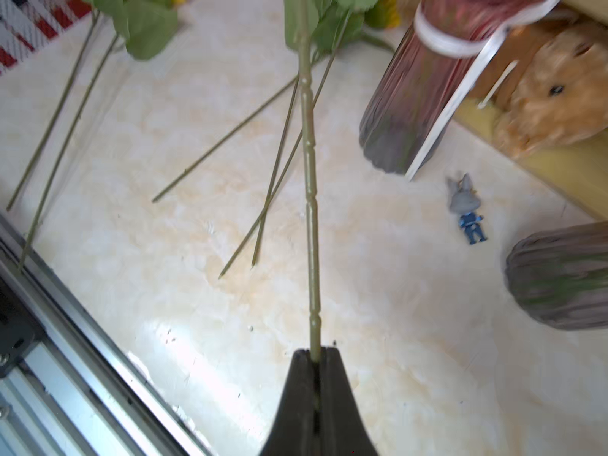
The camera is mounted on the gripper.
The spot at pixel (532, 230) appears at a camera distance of 322 mm.
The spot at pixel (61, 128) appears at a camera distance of 380 mm.
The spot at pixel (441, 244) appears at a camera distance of 320 mm.
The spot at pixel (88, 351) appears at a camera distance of 298 mm.
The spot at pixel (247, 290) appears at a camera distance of 309 mm.
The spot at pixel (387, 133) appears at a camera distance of 287 mm.
